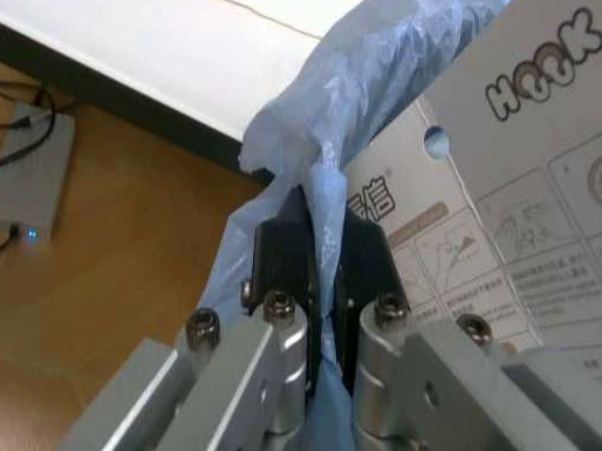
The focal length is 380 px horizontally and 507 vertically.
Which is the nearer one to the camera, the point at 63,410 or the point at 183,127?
the point at 183,127

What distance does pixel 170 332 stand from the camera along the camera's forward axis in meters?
0.928

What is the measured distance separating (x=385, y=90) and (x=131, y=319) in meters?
0.895

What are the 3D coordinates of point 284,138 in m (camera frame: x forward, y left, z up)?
(0.139, 0.006, 0.024)

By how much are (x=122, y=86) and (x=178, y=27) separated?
0.146 ft

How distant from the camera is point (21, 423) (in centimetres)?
73.1

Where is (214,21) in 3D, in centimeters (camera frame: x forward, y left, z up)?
(24.8, 5.7, 10.2)

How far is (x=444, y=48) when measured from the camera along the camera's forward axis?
14.5 cm

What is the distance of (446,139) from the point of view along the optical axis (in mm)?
128

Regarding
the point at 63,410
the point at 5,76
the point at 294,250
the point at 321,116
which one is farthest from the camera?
the point at 5,76

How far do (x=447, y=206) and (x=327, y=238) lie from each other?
0.050 m

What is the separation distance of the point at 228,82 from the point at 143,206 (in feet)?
2.820

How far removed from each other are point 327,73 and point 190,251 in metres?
0.948

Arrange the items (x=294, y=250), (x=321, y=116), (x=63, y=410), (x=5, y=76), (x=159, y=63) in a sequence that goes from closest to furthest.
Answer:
(x=294, y=250), (x=321, y=116), (x=159, y=63), (x=63, y=410), (x=5, y=76)

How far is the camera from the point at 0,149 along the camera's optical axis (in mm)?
866

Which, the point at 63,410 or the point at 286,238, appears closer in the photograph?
the point at 286,238

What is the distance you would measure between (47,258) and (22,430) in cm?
28.0

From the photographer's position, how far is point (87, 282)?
876mm

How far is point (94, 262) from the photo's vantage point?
89.8 centimetres

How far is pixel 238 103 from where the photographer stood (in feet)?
0.763

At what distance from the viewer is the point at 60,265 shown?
0.860m

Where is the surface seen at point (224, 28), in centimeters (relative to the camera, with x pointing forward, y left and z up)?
(24.9, 5.1, 9.9)
